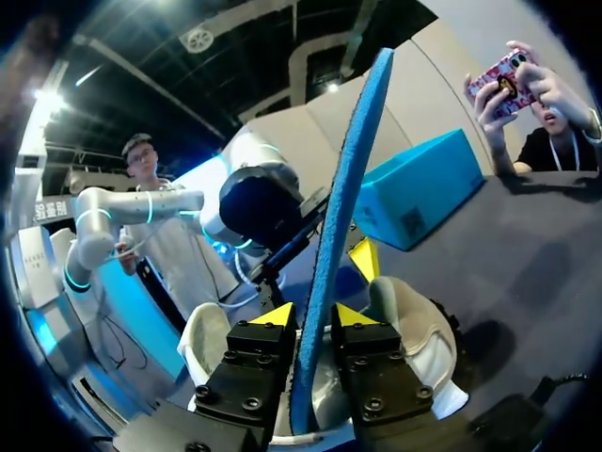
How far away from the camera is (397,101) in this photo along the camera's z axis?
1.704m

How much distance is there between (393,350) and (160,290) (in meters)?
3.074

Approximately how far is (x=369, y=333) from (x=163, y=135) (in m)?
5.683

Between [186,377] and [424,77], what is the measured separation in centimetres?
258.7

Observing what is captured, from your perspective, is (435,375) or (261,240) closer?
(435,375)

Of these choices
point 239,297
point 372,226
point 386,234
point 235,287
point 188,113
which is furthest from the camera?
point 188,113

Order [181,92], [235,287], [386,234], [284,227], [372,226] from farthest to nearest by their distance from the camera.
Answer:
[181,92], [235,287], [372,226], [386,234], [284,227]

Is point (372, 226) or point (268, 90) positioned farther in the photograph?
point (268, 90)

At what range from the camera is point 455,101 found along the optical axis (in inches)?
48.92

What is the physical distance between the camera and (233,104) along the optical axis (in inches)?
159.88

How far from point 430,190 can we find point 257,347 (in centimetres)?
37.5

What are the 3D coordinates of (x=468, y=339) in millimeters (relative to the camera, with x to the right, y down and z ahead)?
(144, 100, 121)

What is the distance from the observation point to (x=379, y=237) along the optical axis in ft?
1.452

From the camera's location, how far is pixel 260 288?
21.3 centimetres

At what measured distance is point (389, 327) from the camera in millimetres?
82

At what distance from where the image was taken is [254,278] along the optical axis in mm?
219

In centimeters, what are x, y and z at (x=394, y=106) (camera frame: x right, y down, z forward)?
(90.2, -140.1, 177.3)

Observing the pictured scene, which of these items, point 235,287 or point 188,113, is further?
point 188,113

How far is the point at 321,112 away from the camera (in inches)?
75.83

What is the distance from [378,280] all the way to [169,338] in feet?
9.337

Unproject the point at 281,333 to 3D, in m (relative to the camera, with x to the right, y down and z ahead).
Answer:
(-0.015, 0.047, 0.081)

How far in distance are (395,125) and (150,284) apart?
3.770 metres

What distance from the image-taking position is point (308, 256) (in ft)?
2.321
